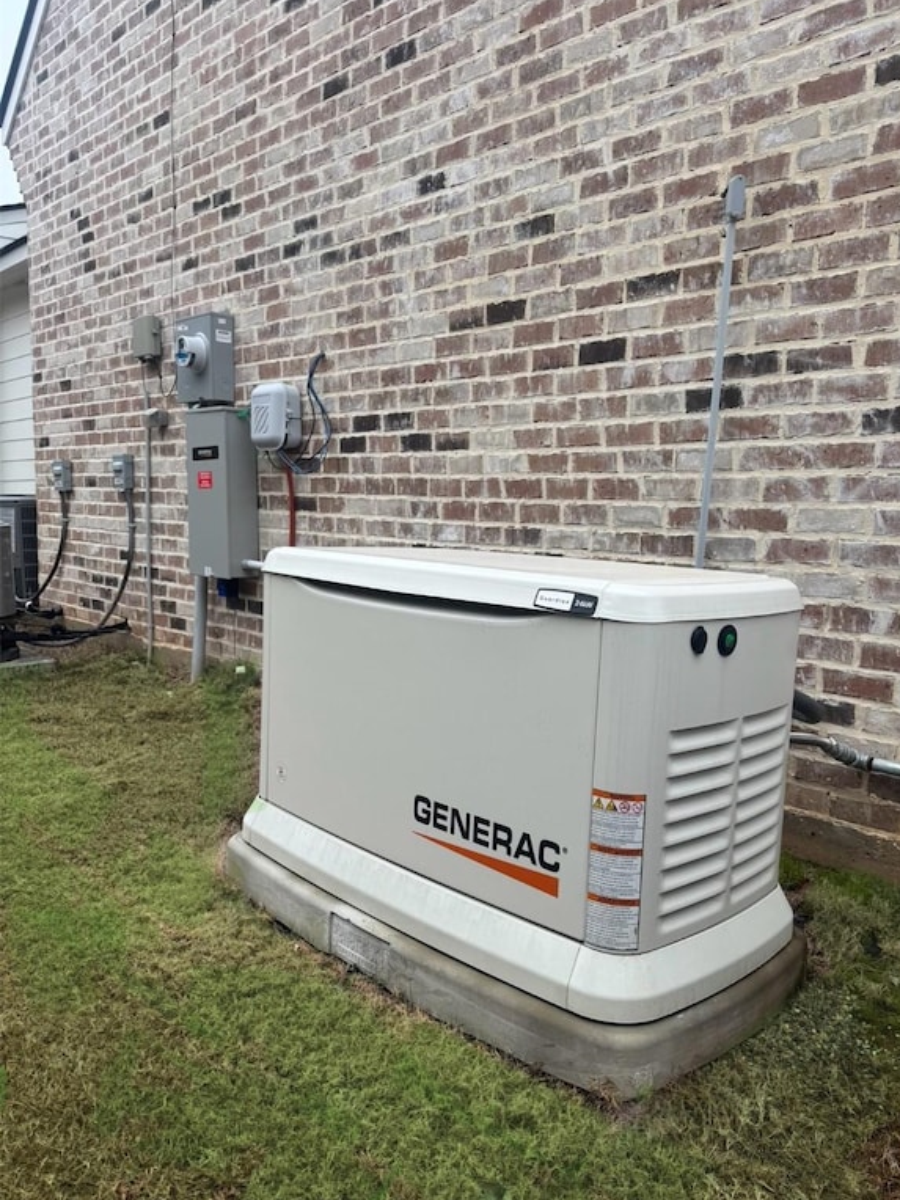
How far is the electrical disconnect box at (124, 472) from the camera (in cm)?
630.1
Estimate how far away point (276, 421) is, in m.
4.93
